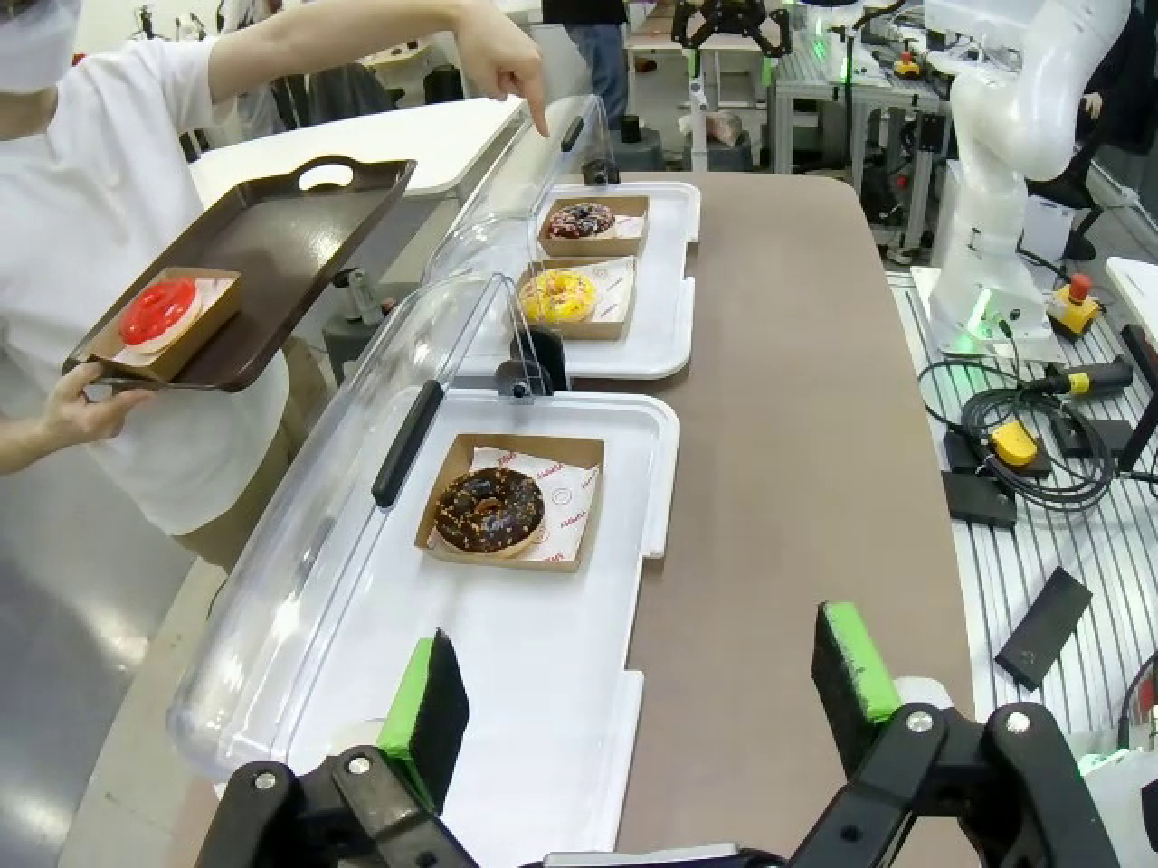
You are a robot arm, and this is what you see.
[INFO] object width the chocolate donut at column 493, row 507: 88 millimetres.
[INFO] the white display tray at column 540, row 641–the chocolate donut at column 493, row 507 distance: 126 millimetres.
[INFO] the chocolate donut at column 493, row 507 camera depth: 550 millimetres.
